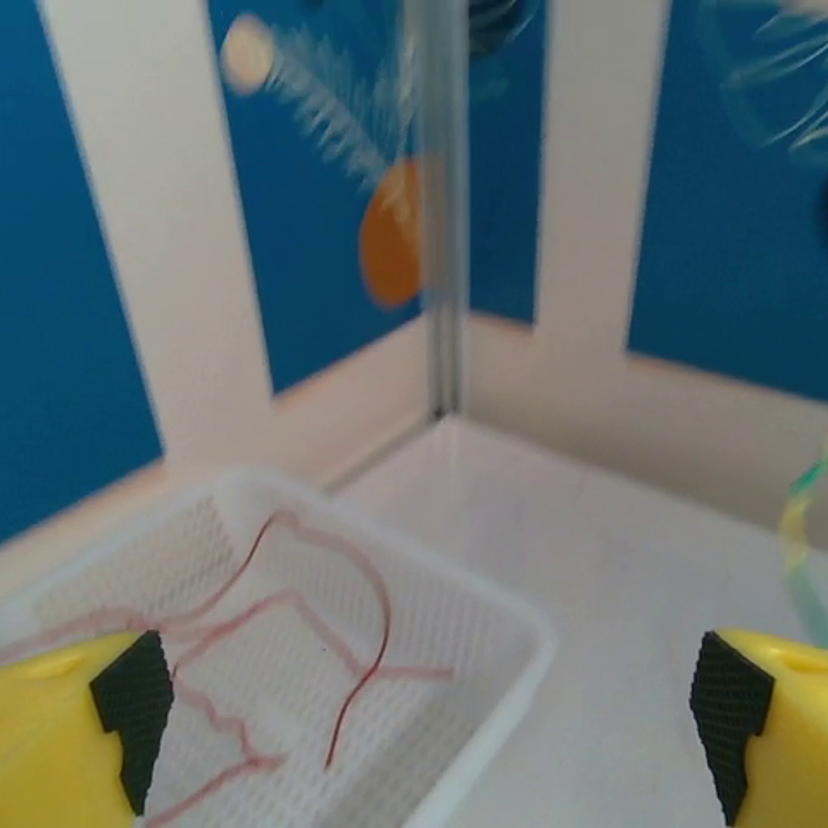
Q1. Estimate the sideways and vertical offset of the white basket at (418, 737) from the gripper's line of sight. Give it in centimeters.
A1. Left by 0.2 centimeters, down by 35.1 centimeters

